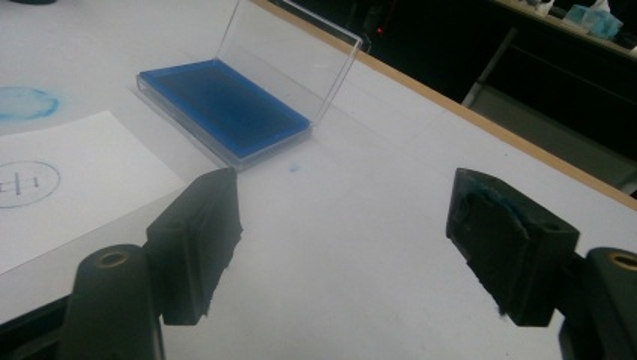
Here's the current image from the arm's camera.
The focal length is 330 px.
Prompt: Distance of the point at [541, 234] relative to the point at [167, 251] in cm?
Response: Close to 7.6 centimeters.

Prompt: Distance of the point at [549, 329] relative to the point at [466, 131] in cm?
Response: Close to 24.9 centimeters.

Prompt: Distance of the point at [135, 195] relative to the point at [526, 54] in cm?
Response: Close to 165.6 centimeters.

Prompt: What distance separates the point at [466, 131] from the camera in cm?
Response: About 40.2 centimeters from the camera.

